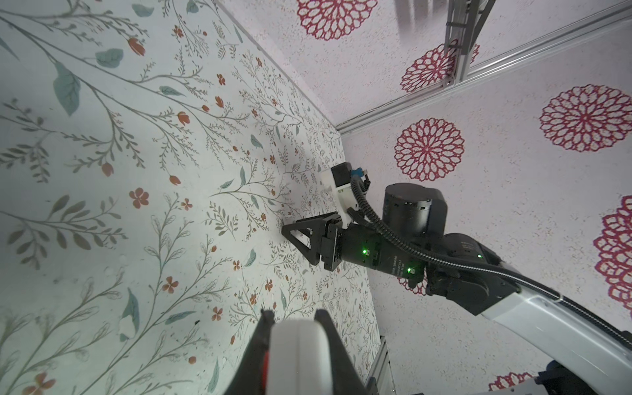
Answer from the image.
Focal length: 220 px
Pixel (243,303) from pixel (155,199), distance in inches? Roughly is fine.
I'd say 6 inches.

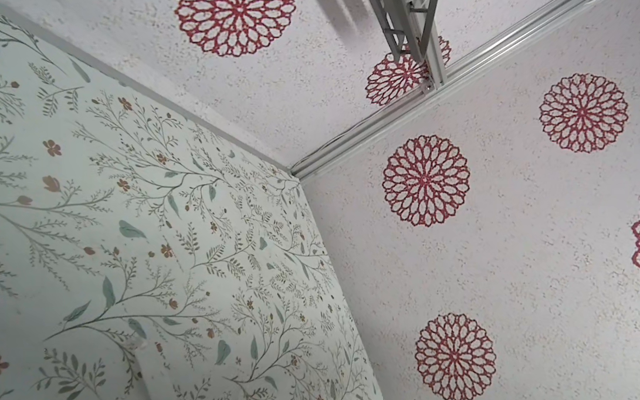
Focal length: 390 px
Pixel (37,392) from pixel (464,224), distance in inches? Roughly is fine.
I'd say 30 inches.

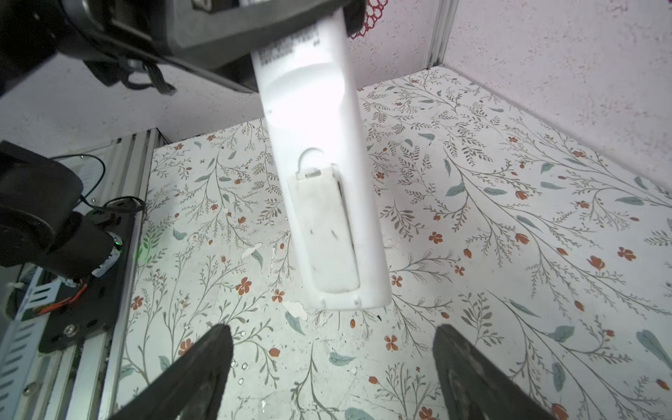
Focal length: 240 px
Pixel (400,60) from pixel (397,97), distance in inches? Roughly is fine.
I'd say 8 inches.

